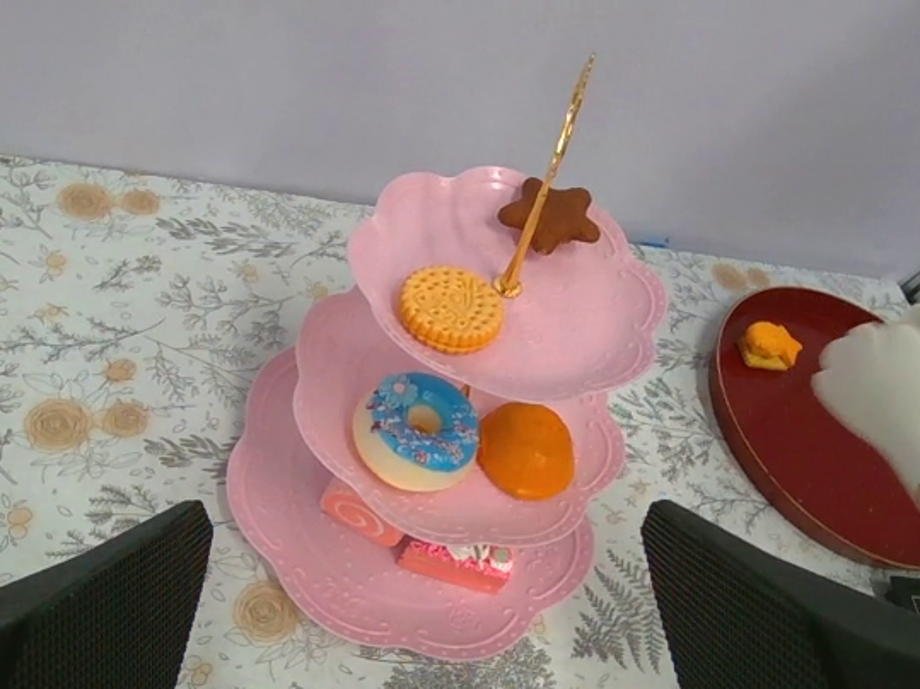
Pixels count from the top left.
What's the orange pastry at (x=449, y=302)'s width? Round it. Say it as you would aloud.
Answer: Two inches.
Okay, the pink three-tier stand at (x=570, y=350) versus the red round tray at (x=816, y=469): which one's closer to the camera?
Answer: The pink three-tier stand.
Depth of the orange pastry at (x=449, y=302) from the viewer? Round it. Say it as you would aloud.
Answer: Thirteen inches.
